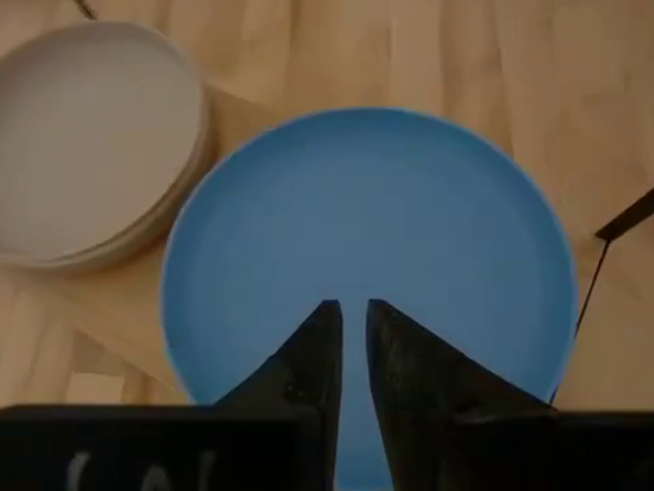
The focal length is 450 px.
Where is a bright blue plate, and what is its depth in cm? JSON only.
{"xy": [366, 206], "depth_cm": 27.5}
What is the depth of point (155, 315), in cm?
28.6
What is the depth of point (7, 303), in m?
0.353
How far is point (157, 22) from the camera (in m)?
0.456
